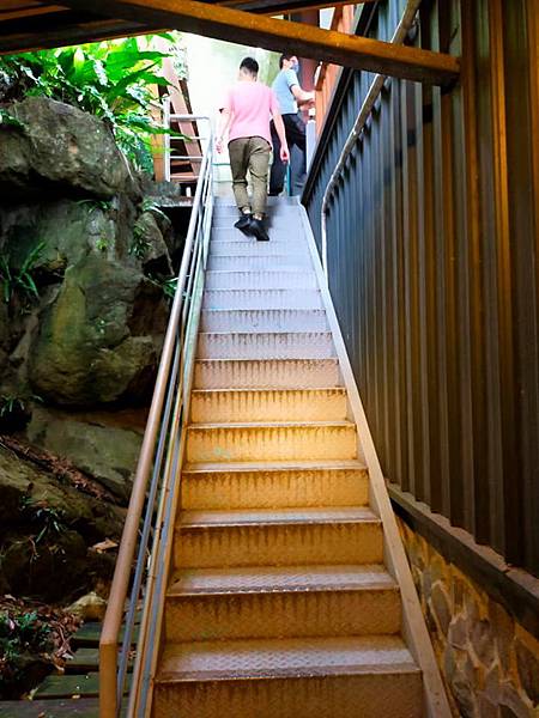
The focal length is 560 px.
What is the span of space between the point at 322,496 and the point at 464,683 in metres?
1.35

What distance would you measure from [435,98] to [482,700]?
2.34 metres

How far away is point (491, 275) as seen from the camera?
1.88 m

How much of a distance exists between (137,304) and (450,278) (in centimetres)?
342

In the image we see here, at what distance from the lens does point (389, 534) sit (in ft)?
9.76

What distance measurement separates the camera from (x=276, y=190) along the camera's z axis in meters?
7.75

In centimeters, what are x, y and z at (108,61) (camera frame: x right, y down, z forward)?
(-167, -308, 584)

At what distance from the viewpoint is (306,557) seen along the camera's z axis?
3029mm

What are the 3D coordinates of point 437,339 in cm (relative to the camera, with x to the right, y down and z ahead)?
(72, -8, 240)

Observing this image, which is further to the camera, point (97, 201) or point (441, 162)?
point (97, 201)

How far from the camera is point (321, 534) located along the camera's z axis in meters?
3.04

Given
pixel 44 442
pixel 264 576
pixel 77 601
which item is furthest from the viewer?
pixel 44 442

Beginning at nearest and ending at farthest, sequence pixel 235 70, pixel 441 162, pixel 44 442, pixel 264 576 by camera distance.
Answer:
1. pixel 441 162
2. pixel 264 576
3. pixel 44 442
4. pixel 235 70

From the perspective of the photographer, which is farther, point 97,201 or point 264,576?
point 97,201

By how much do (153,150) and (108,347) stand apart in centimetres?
323

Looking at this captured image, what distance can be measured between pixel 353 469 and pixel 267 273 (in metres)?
2.81

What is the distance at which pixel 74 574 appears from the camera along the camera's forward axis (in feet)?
13.3

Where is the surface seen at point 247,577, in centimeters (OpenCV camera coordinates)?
(-11, 111, 287)

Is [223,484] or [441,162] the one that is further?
[223,484]

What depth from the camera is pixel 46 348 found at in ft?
15.7

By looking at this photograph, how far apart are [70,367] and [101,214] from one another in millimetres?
1440

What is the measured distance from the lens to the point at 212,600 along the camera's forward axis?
268 cm

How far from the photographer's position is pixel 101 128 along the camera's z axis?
5309 millimetres
